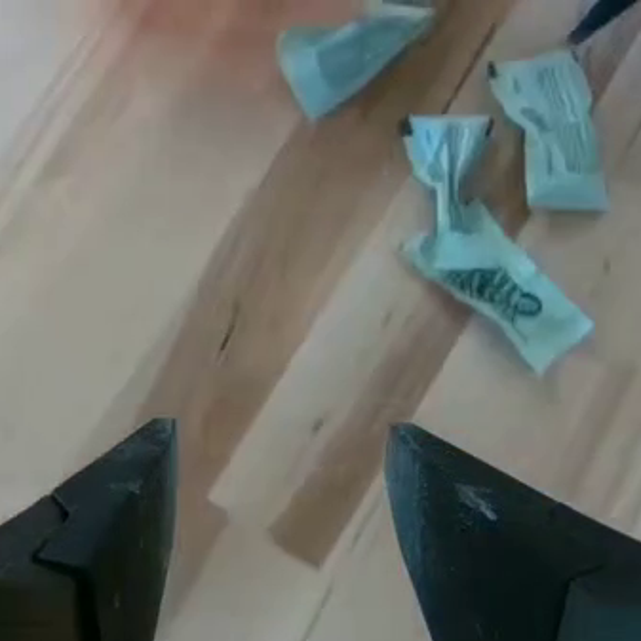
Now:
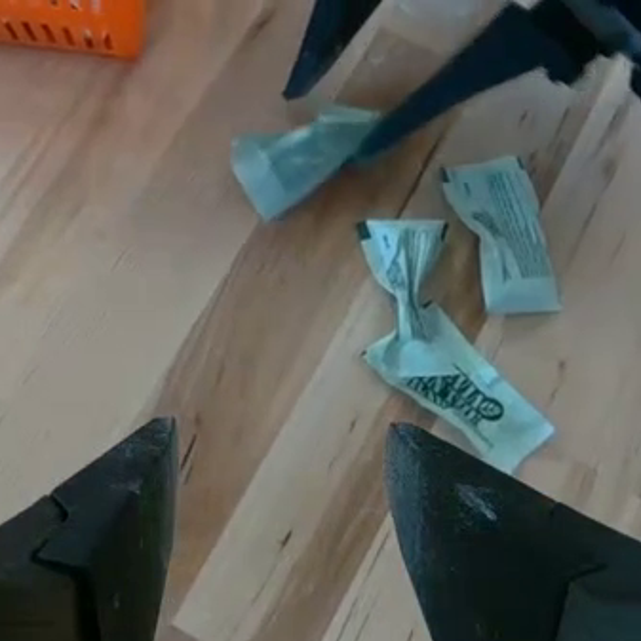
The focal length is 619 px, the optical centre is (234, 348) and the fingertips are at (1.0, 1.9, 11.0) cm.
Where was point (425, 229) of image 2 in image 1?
[469, 125]
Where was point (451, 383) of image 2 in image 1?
[489, 279]
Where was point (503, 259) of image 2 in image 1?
[549, 156]
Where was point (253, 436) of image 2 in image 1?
[290, 325]
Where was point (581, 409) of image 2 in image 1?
[624, 307]
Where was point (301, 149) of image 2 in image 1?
[349, 44]
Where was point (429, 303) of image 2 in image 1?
[470, 199]
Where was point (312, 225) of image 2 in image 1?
[358, 120]
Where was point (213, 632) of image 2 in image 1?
[246, 505]
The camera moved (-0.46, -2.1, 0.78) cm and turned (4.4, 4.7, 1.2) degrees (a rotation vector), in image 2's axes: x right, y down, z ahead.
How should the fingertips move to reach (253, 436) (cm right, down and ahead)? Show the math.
In image 1: (290, 325)
Lens distortion: small
With the camera's turn undone = (290, 325) rotated by (-4.4, -4.7, -1.2) degrees = (239, 372)
Parallax in y = 372 - 436 = -64 px
Pixels from centre = 372 - 348 = 24 px
Depth = (focal length × move down - pixels from centre × move ahead) / parallax = (619 × (-2.1) - 24 × 0.78) / (-64) = (-1299.9 - 18.72) / (-64) = -1318.62 / (-64) = 20.6 cm
Right of the camera = (x - centre x) × depth / focal length = (253 - 234) × 20.6 / 619 = 0.6 cm
Down from the camera = (y - centre y) × depth / focal length = (436 - 348) × 20.6 / 619 = 2.9 cm
From the fingertips = (right, down, depth) - fingertips = (0.6, 2.9, 20.6) - (1.0, 1.9, 11.0) = (-0.4, 1.0, 9.6) cm
Between the fingers? no
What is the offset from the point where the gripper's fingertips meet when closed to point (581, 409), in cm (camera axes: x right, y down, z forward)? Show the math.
In image 1: (624, 307)
Lens distortion: small
With the camera's turn undone = (624, 307) rotated by (-4.4, -4.7, -1.2) degrees = (555, 348)
Parallax in y = 348 - 409 = -61 px
Pixels from centre = 348 - 348 = 0 px
Depth = (focal length × move down - pixels from centre × move ahead) / parallax = (619 × (-2.1) - 0 × 0.78) / (-61) = (-1299.9 - 0) / (-61) = -1299.9 / (-61) = 21.3 cm
Right of the camera = (x - centre x) × depth / focal length = (581 - 234) × 21.3 / 619 = 11.9 cm
Down from the camera = (y - centre y) × depth / focal length = (409 - 348) × 21.3 / 619 = 2.1 cm
From the fingertips = (right, down, depth) - fingertips = (11.9, 2.1, 21.3) - (1.0, 1.9, 11.0) = (10.9, 0.2, 10.3) cm
Between the fingers? no
